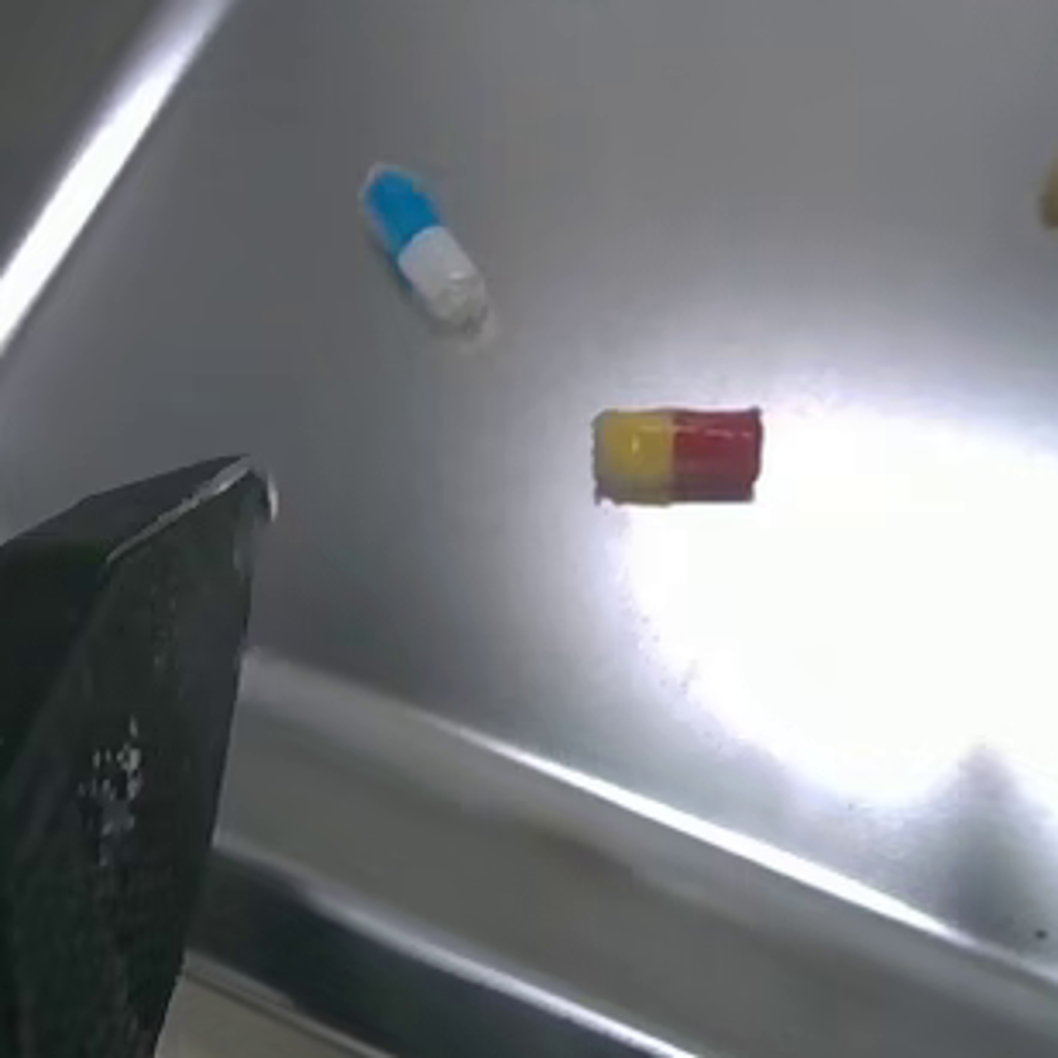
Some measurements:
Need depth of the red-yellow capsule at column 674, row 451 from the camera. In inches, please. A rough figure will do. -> Its depth is about 6 in.
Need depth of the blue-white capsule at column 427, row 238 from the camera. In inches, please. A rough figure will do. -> Its depth is about 6 in.
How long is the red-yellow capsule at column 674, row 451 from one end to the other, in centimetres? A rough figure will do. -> Best guess, 2 cm.
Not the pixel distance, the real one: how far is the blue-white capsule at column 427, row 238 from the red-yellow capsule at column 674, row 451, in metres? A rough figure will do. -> I get 0.04 m.
